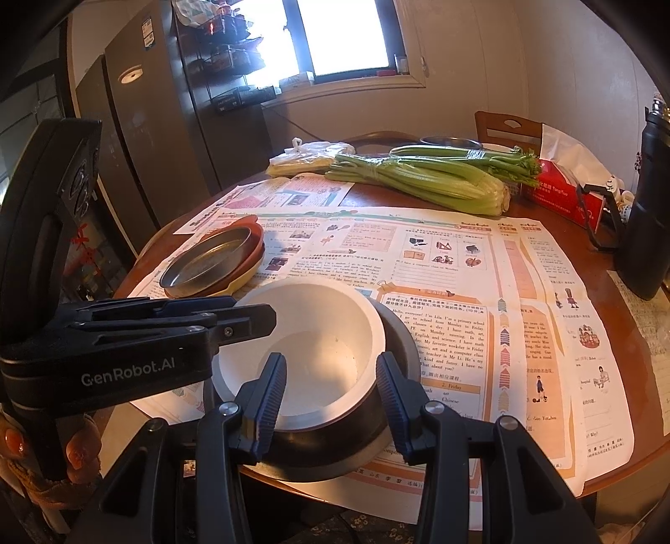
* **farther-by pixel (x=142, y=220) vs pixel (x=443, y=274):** 87.0 cm.
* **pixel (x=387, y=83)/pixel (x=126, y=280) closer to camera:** Pixel (x=126, y=280).
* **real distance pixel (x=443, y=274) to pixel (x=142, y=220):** 153.5 cm.
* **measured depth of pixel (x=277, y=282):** 17.1 cm.
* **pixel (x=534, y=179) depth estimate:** 28.2 cm.
